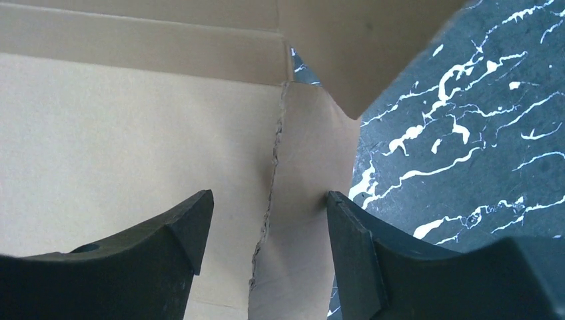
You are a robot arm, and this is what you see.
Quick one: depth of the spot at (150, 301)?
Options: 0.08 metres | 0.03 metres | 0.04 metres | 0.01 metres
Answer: 0.08 metres
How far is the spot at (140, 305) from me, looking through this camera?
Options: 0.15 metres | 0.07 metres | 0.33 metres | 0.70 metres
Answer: 0.07 metres
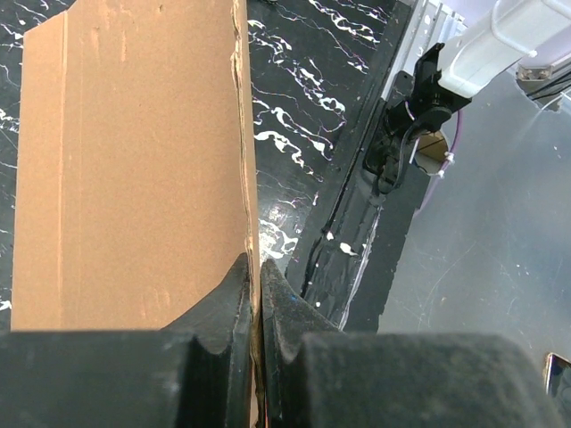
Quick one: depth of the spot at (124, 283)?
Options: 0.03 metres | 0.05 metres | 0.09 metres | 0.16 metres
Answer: 0.16 metres
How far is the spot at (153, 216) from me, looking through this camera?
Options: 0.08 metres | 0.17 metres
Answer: 0.17 metres
